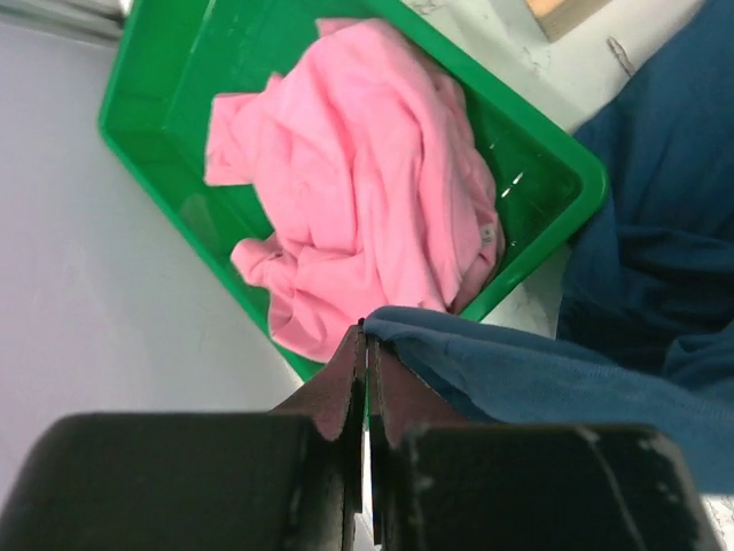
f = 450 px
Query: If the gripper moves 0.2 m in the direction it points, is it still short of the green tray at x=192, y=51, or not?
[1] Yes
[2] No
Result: 1
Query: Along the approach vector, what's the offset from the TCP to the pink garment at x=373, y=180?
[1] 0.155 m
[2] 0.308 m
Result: 1
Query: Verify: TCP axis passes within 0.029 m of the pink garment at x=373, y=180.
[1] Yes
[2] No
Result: 2
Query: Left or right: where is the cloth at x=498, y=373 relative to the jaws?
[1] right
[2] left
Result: 1
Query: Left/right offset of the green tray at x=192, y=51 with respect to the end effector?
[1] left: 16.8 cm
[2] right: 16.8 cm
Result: 1
